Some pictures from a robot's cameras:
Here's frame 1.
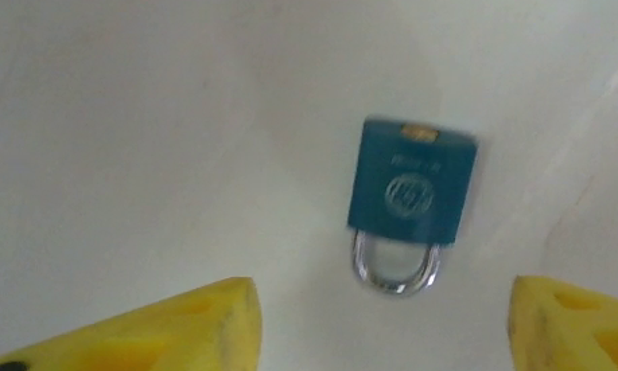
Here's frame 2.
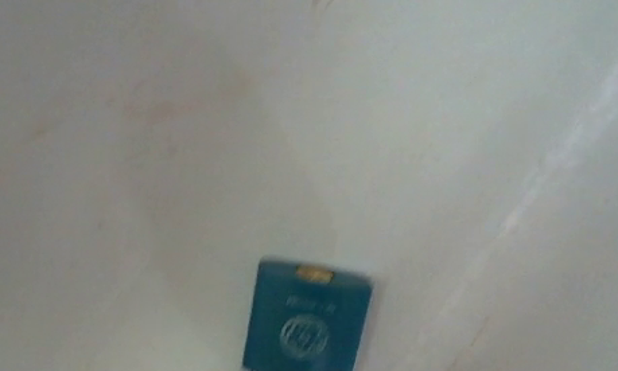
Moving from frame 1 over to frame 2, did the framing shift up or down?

up

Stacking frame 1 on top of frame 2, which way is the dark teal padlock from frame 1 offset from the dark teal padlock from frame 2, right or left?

right

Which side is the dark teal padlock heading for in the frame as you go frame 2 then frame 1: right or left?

right

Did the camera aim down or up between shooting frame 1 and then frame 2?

up

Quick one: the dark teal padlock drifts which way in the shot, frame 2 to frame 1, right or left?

right

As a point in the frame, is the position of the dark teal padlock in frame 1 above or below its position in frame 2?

above

